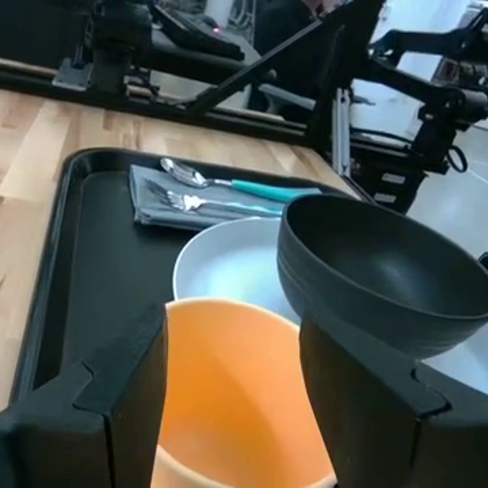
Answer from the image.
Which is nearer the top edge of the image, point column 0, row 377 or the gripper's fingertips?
the gripper's fingertips
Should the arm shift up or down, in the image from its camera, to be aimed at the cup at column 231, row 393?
down
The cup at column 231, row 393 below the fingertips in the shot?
yes
